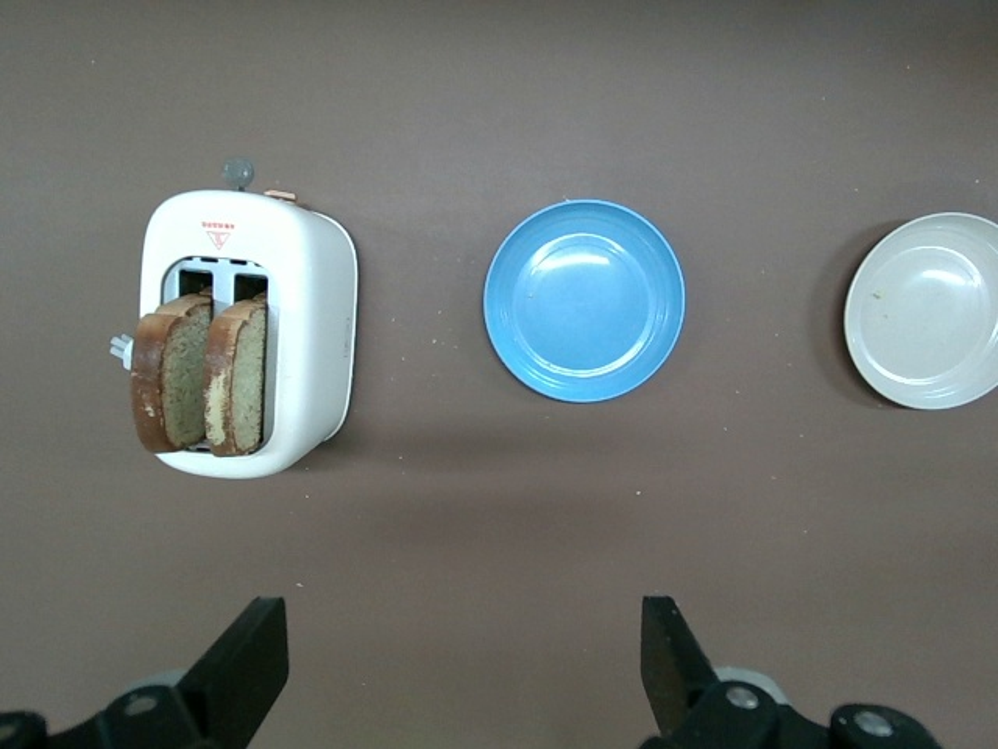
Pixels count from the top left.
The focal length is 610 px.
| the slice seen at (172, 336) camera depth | 40.1 centimetres |
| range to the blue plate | 60.8 centimetres |
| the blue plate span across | 19.7 centimetres |
